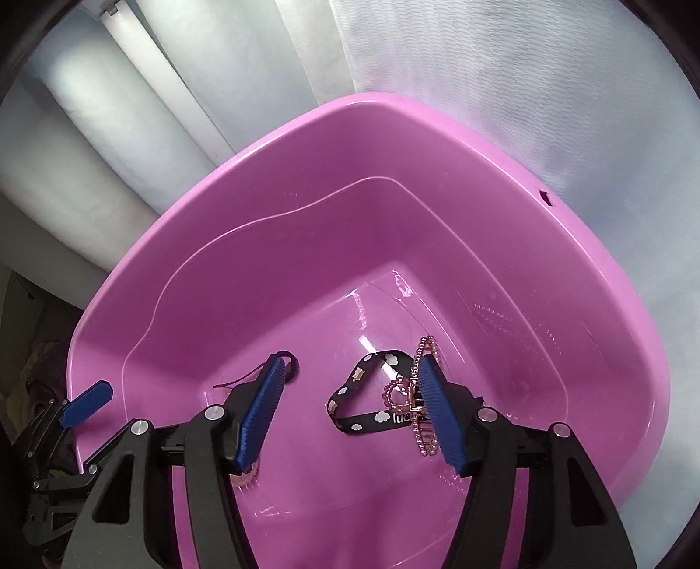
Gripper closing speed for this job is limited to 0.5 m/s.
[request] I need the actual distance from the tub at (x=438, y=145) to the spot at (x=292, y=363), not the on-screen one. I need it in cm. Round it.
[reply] 25
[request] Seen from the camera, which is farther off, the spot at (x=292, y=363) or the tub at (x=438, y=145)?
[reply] spot at (x=292, y=363)
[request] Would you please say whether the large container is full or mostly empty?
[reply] The container is mostly empty, with just a few small items in the bottom.
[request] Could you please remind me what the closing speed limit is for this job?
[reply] 0.5 m/s
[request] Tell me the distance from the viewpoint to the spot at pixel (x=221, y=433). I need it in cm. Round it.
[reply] 7
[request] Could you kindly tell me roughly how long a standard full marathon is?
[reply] About 42.2 kilometres
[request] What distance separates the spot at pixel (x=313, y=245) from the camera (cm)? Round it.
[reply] 22
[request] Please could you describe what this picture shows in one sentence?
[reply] A black gripper with blue pads reaches into a pink plastic tub holding a few small items, including a black patterned strap and a beaded pinkish metallic item, with pale curtain-like fabric behind.
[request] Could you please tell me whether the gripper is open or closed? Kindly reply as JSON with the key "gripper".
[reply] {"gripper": "open"}
